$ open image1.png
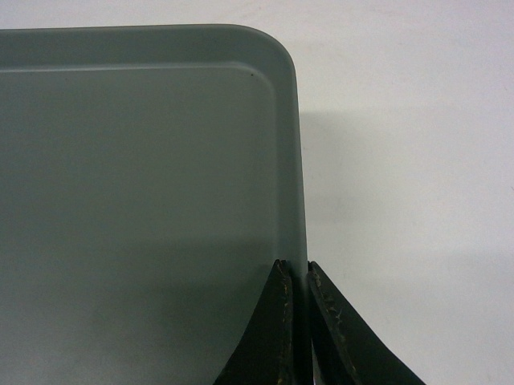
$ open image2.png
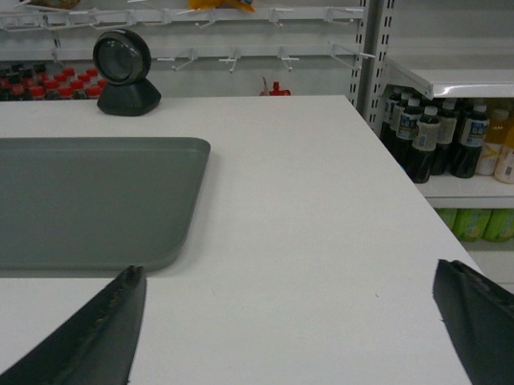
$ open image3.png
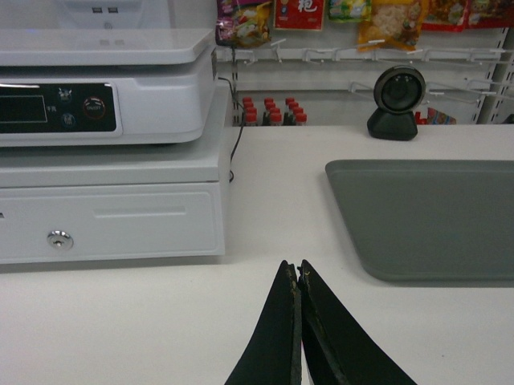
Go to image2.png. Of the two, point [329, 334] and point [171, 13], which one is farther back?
That would be point [171, 13].

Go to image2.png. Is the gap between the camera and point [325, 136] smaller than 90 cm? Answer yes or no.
yes

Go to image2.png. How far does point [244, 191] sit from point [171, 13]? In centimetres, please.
Around 84 cm, point to point.

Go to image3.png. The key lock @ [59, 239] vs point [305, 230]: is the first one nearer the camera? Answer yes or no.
yes

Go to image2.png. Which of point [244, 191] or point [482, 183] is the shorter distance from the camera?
Point [244, 191] is closer.

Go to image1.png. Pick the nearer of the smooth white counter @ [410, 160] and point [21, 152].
Point [21, 152], it seems.

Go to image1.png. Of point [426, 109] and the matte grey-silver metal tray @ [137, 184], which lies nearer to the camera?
The matte grey-silver metal tray @ [137, 184], it seems.

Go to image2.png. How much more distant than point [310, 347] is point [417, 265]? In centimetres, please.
The gap is 7 cm.

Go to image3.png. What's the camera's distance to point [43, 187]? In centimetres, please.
The camera is 27 cm from point [43, 187].

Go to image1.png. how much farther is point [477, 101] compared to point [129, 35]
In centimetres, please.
Roughly 10 cm.

